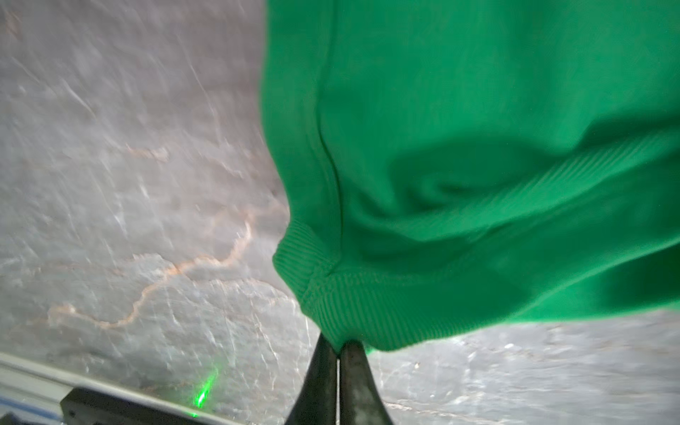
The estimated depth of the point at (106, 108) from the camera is 5 inches.
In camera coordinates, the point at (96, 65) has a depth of 4 inches.
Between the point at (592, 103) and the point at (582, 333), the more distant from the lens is the point at (582, 333).
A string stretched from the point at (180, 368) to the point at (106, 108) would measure 6 inches.
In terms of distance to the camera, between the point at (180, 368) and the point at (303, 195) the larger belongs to the point at (180, 368).
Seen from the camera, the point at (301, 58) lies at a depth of 4 inches.
